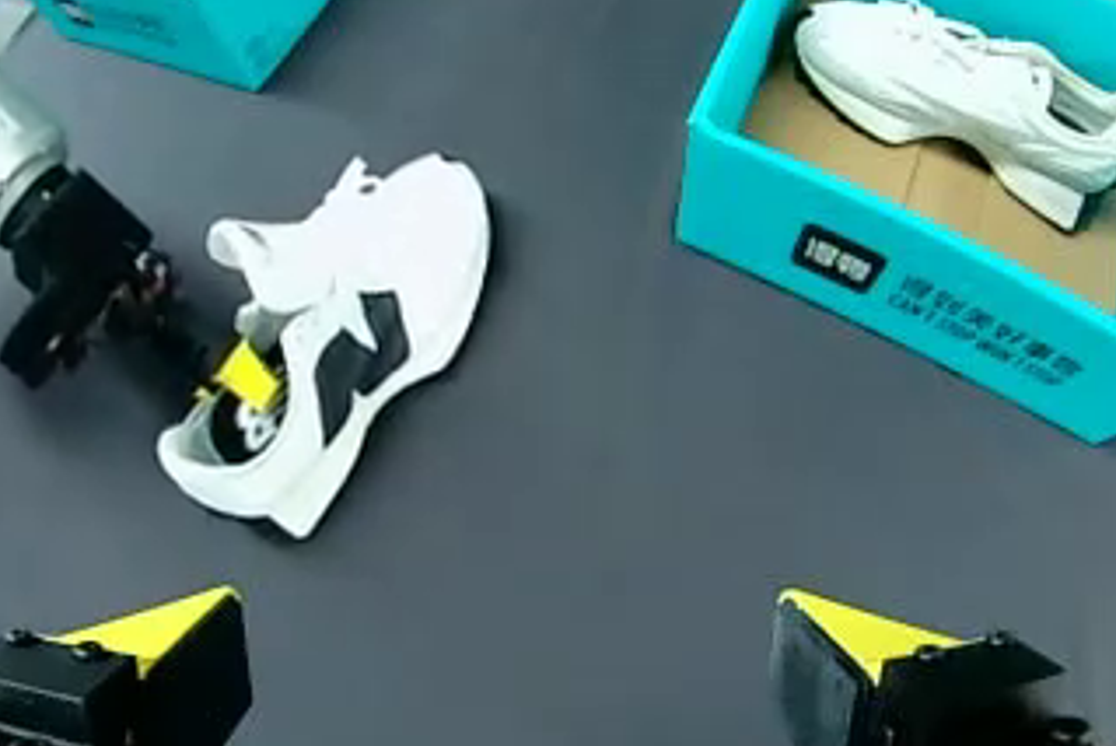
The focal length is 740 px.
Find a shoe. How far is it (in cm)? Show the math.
Location: (362, 306)
Opposite edges: (279, 526), (368, 176)
Size in the image = √((368 - 279)² + (526 - 176)²) = 361 px
Real size ≈ 24.7 cm
Distance from the camera = focal length · real size / size in the image = 740 · 24.7 / 361 = 50.6 cm
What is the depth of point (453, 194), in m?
0.50
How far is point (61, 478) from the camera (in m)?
0.53
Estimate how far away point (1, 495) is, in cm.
53.8
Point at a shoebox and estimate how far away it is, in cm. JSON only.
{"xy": [1093, 323], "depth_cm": 32.1}
